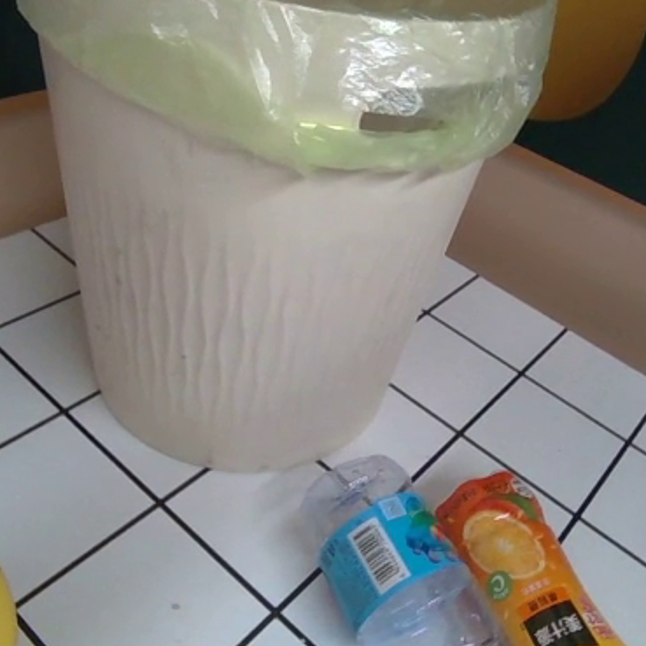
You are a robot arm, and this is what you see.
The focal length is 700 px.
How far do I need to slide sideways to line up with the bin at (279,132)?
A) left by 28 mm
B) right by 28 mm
A) left by 28 mm

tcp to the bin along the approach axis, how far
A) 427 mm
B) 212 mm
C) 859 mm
B) 212 mm

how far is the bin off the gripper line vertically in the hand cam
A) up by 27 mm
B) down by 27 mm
A) up by 27 mm

